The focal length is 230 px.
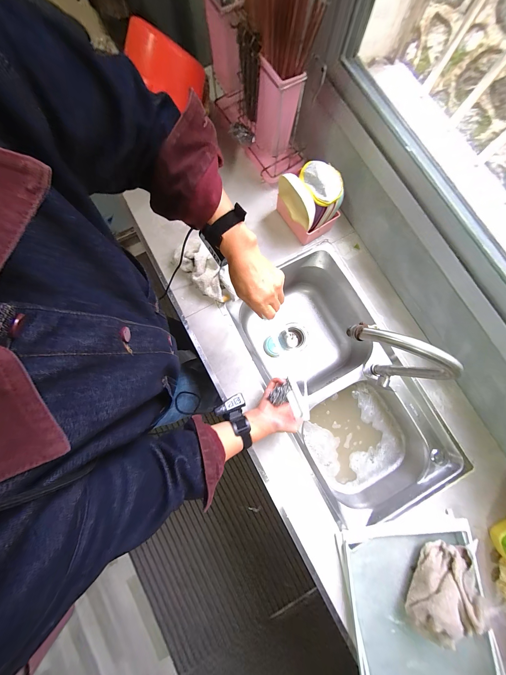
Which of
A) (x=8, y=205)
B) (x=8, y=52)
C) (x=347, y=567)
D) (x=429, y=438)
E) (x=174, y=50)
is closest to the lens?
(x=8, y=205)

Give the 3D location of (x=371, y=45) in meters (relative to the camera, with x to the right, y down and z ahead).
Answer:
(0.307, -0.755, 0.588)

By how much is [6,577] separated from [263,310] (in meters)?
0.35

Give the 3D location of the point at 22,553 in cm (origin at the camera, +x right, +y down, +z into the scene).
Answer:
(-13.5, 12.7, 13.3)

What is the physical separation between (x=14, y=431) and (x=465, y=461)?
90.7 cm

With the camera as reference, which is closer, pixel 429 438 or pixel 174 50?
pixel 174 50

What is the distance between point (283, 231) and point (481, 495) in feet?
3.03

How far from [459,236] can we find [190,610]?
6.608 ft

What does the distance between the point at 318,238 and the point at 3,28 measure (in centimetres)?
66.9

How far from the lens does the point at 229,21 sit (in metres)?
0.52

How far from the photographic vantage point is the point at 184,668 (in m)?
1.20

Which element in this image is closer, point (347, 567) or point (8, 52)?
point (8, 52)

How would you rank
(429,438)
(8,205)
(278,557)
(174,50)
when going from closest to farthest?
(8,205) < (174,50) < (429,438) < (278,557)

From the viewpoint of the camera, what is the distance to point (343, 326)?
81.9cm

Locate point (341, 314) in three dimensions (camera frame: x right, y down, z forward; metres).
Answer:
(0.310, -0.082, 0.799)

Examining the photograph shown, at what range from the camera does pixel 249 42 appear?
20.21 inches

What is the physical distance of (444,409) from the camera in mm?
647

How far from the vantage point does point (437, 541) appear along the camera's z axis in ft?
1.84

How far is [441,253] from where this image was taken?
0.52 meters

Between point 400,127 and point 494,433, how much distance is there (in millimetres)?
806

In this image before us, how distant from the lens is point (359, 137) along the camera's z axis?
0.56m

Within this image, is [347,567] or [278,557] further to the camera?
[278,557]

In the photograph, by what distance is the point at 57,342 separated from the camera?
17.4cm
